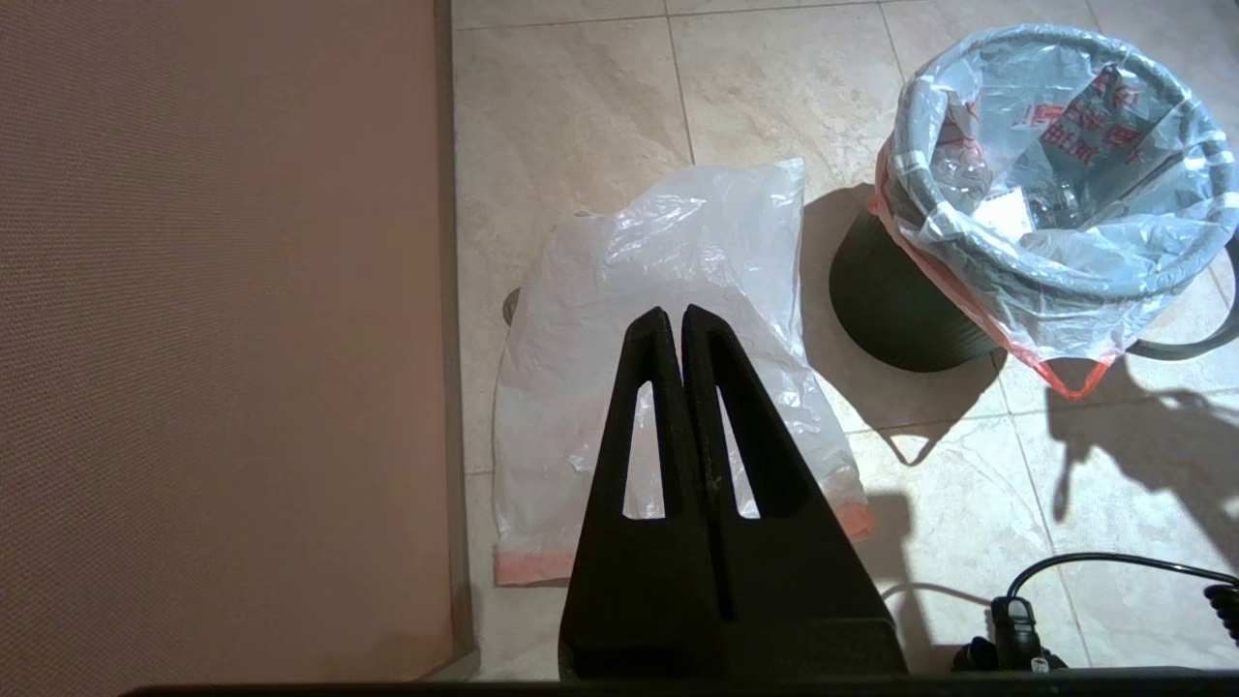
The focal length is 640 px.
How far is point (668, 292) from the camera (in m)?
0.529
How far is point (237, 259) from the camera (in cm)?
28.4
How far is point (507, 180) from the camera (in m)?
0.778
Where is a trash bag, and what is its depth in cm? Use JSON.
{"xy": [1056, 201], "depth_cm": 60.1}
